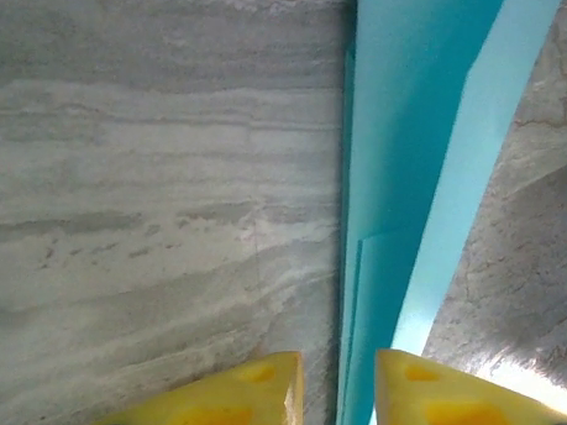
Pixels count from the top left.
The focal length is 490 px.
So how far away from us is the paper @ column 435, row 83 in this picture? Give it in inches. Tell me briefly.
The estimated depth of the paper @ column 435, row 83 from the camera is 4.2 in.

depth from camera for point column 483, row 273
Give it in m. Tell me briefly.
Point column 483, row 273 sits 0.148 m from the camera.

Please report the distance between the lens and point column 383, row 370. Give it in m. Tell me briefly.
The estimated depth of point column 383, row 370 from the camera is 0.080 m.

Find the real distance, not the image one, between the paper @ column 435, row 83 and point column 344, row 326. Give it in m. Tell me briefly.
The 3D distance between the paper @ column 435, row 83 and point column 344, row 326 comes to 0.059 m.

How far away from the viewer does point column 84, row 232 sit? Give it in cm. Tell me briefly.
Measured from the camera, point column 84, row 232 is 7.7 cm away.

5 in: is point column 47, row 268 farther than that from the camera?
no

